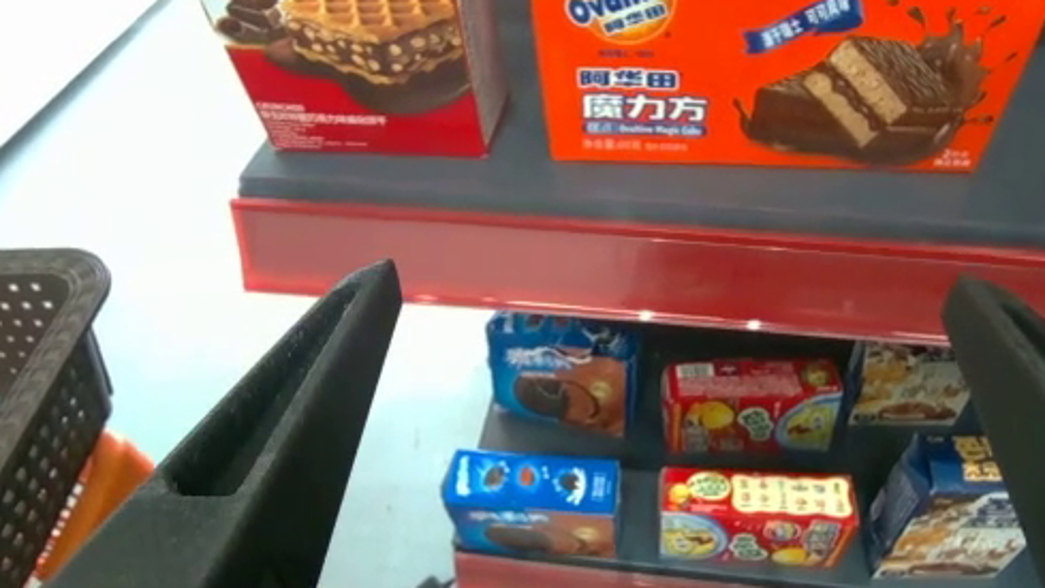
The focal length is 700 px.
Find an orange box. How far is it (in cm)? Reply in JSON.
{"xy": [825, 52], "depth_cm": 22.4}
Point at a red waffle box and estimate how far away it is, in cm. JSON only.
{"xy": [351, 16], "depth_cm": 21.9}
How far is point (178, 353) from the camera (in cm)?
123.5
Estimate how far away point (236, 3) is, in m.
0.221
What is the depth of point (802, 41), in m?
0.223
